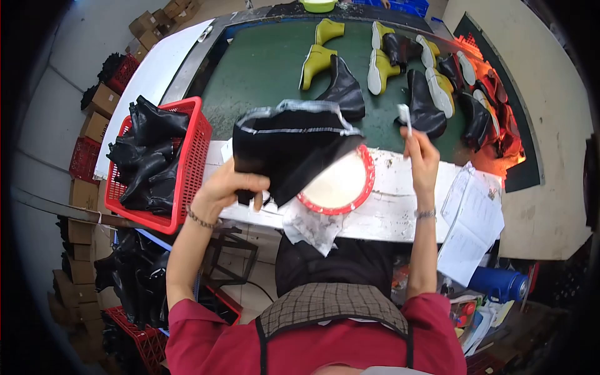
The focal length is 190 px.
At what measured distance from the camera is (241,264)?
119.1cm

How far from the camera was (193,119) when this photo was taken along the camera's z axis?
16.29 inches

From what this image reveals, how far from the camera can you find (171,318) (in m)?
0.189

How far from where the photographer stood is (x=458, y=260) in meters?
0.403

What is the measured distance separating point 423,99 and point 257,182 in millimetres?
589

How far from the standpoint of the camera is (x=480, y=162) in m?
0.479

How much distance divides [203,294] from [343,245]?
1040mm

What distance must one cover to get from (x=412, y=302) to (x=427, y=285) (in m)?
0.086

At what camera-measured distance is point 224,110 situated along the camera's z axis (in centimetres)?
63.2

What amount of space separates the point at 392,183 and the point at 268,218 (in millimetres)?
343

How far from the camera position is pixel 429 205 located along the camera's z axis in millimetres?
329

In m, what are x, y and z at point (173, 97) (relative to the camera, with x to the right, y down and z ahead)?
(-0.589, -0.379, 0.644)

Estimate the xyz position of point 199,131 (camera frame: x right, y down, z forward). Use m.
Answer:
(-0.301, -0.143, 0.472)

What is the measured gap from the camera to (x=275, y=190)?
299 mm

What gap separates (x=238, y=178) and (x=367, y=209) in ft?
1.124

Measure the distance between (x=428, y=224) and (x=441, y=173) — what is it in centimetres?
22.8

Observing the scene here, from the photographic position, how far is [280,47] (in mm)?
694

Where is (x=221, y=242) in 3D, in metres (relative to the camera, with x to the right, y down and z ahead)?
(-0.590, 0.420, 1.215)
